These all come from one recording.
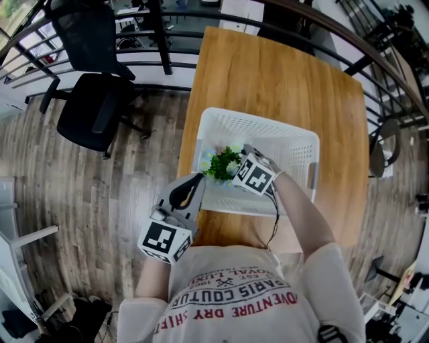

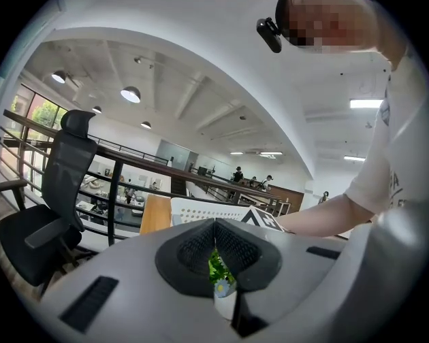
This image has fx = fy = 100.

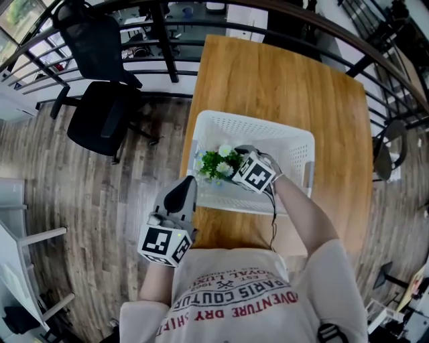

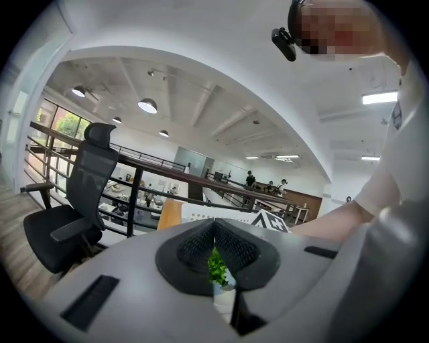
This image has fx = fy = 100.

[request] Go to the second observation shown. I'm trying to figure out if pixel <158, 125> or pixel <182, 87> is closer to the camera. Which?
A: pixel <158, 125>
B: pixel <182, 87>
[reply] B
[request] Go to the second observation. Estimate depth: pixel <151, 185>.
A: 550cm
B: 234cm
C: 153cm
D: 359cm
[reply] A
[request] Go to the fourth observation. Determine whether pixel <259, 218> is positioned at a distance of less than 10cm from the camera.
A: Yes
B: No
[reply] B
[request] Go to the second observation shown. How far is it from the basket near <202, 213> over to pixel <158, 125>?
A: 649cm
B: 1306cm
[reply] A
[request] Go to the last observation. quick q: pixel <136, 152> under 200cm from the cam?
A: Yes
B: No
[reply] B
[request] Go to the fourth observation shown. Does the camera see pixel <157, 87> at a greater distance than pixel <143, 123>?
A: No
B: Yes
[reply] A
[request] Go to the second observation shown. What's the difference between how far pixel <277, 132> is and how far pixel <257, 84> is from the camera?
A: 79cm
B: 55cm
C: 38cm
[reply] B
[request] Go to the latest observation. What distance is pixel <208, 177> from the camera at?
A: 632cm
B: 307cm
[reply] A
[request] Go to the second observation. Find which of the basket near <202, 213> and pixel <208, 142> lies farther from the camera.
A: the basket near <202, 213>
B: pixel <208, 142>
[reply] B
